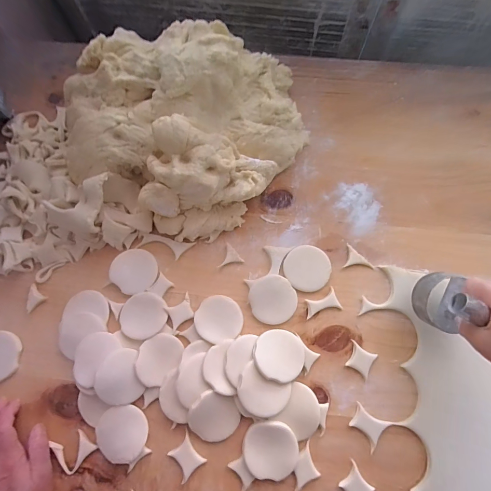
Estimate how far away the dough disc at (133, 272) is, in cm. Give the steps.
Edge pixels: (108, 272), (158, 272)
Physical size ≈ 7.6 cm
Apparent size = 158 - 108 = 50 px
Focal length ≈ 310 px
Depth = focal length · physical size / apparent size = 310 · 7.6 / 50 = 47.1 cm
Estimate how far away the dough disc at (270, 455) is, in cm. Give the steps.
Edge pixels: (273, 420), (273, 481)
Physical size ≈ 7.9 cm
Apparent size = 481 - 420 = 61 px
Depth = focal length · physical size / apparent size = 310 · 7.9 / 61 = 40.1 cm
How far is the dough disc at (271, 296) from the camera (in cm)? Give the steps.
Edge pixels: (248, 299), (297, 299)
Physical size ≈ 7.4 cm
Apparent size = 297 - 248 = 49 px
Depth = focal length · physical size / apparent size = 310 · 7.4 / 49 = 46.8 cm
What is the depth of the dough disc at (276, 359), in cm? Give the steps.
Edge pixels: (279, 329), (280, 383)
Physical size ≈ 7.5 cm
Apparent size = √((280 - 279)² + (383 - 329)²) = 54 px
Depth = focal length · physical size / apparent size = 310 · 7.5 / 54 = 43.1 cm
